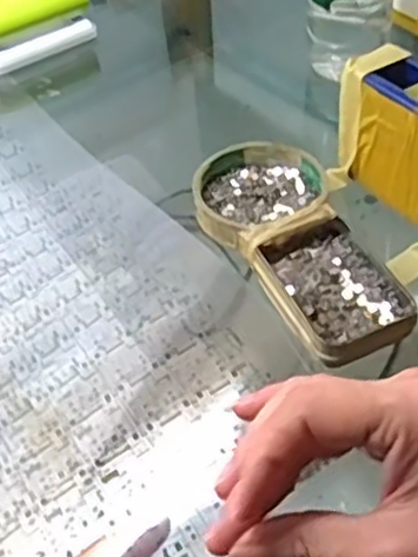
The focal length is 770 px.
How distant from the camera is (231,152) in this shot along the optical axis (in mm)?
508

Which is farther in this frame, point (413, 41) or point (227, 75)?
point (227, 75)

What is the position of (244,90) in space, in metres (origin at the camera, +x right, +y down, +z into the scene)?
(0.045, -0.242, 0.965)

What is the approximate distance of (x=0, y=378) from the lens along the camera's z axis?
0.395 meters

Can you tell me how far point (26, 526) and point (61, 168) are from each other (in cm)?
27.4

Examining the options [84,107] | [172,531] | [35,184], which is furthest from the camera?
[84,107]

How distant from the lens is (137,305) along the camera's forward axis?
398 millimetres

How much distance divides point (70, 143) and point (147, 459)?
0.969 ft

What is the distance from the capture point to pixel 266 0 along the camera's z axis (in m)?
0.849

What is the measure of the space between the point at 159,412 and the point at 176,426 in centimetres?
1.2

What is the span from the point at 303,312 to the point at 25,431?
0.500 ft

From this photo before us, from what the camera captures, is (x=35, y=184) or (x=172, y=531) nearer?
(x=172, y=531)

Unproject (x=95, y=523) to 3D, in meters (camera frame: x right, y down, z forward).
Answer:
(-0.042, 0.092, 0.307)

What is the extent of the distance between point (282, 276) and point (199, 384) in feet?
0.399

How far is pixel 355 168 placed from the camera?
0.497 m

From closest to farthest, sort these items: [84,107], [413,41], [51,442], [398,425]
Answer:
1. [398,425]
2. [51,442]
3. [413,41]
4. [84,107]

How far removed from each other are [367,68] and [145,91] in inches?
22.62

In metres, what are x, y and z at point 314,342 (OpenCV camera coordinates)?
(0.055, 0.032, 0.400)

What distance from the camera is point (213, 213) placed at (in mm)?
467

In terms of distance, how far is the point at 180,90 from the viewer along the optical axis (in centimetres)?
103.4

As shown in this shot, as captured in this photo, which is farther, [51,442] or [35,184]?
[35,184]

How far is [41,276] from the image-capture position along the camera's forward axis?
449 millimetres

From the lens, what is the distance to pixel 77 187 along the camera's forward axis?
515mm
